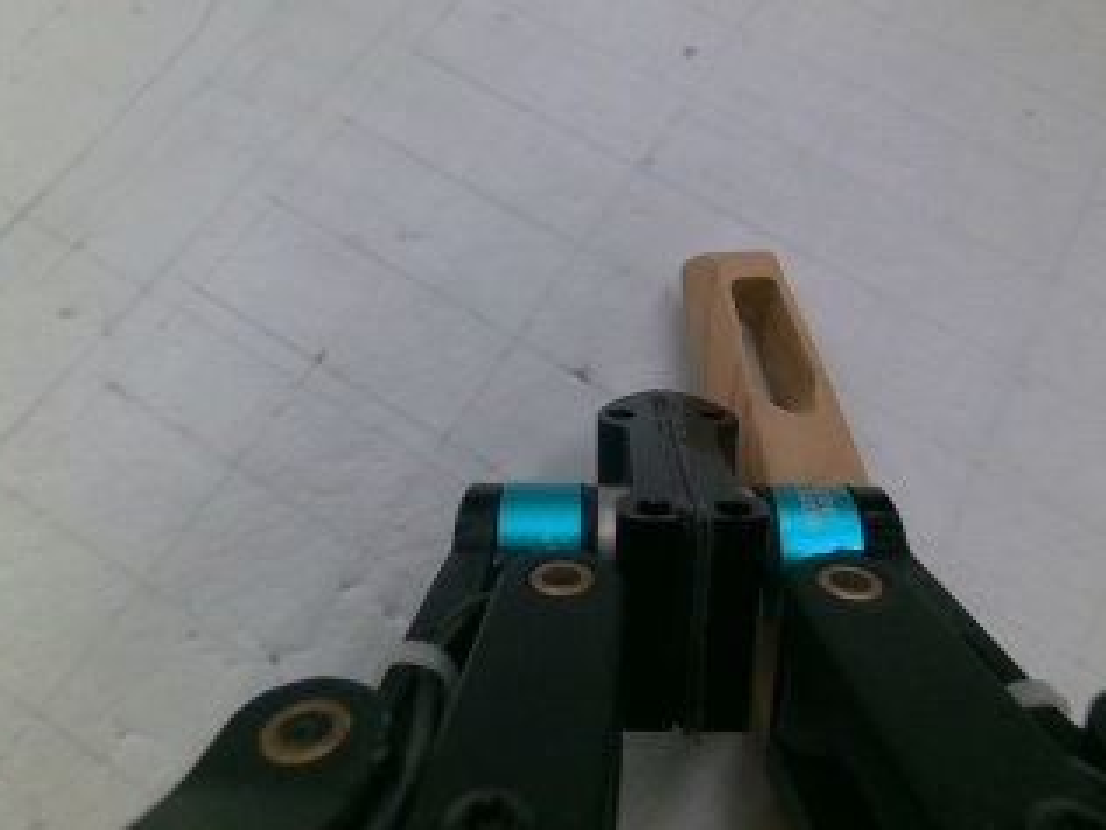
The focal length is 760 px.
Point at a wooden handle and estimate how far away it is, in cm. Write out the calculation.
Pixel: (782, 446)
Edge pixels: (711, 399), (817, 353)
Size in pixels = sqrt((817 - 711)**2 + (399 - 353)**2) = 116 px
Real size ~ 1.4 cm
Distance from the camera = focal length * real size / size in pixels = 760 * 1.4 / 116 = 9.2 cm
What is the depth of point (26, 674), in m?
0.099
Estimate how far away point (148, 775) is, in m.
0.096
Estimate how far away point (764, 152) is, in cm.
13.4
